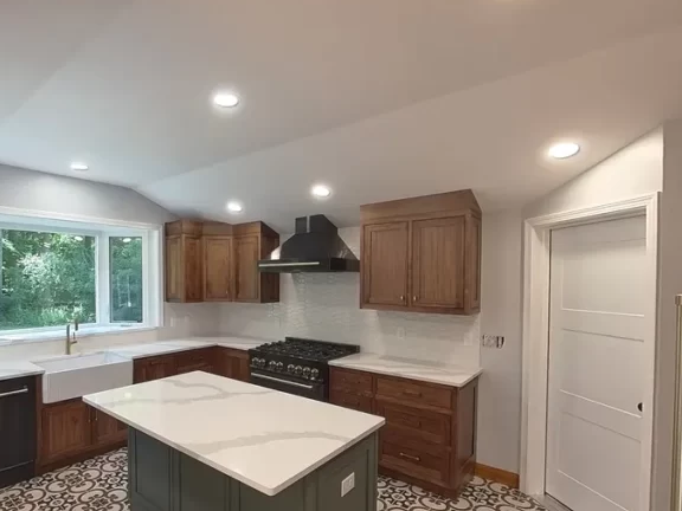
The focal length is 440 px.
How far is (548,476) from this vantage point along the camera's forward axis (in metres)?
3.59

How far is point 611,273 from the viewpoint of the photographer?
127 inches

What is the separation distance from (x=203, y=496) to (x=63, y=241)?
3167 mm

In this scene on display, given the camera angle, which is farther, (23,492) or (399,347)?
(399,347)

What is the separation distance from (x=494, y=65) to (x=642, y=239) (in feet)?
5.04

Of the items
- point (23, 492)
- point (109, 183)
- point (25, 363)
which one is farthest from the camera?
point (109, 183)

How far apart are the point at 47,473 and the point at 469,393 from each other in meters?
3.49

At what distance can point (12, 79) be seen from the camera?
5.91ft

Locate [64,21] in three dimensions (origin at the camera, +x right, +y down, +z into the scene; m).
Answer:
(-1.00, -0.84, 1.48)

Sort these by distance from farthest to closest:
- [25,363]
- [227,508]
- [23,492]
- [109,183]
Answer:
[109,183], [25,363], [23,492], [227,508]

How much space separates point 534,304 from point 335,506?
2233 millimetres

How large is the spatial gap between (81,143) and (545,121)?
2930 mm

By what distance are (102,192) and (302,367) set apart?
8.83 feet

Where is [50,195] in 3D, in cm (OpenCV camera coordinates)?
(-273, -56, 369)

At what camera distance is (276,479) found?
1548mm

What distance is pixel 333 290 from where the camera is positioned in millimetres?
4708

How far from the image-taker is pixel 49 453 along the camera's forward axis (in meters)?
3.07

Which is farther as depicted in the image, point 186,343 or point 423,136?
point 186,343

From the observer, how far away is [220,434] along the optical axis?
77.0 inches

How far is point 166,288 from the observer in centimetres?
484

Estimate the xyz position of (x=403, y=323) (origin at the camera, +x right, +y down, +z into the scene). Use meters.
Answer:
(0.51, 0.65, 4.27)

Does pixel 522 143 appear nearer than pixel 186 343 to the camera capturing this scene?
Yes

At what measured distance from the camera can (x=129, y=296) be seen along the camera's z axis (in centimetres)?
469
